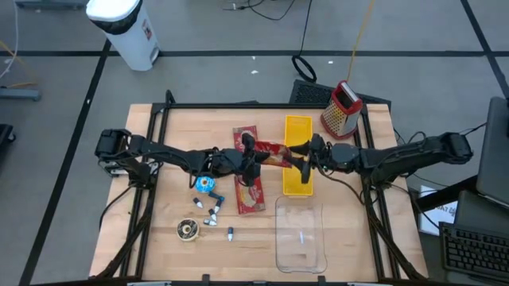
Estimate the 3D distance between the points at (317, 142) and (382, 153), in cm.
19.5
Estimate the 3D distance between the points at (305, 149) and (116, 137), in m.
0.560
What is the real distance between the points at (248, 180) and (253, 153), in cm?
9.6
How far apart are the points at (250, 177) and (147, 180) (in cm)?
40.2
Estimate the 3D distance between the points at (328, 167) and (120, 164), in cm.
63.8
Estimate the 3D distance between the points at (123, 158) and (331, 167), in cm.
59.7
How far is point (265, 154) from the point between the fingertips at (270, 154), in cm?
3.1
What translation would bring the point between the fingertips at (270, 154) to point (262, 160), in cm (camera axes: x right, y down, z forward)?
-2.6, 1.8, -2.2
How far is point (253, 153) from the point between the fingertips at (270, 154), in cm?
8.2
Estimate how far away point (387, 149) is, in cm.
74.1
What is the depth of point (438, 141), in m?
0.686
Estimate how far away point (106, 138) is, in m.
0.679
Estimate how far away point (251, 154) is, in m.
0.817
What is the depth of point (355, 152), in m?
0.694
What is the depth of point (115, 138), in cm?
69.1
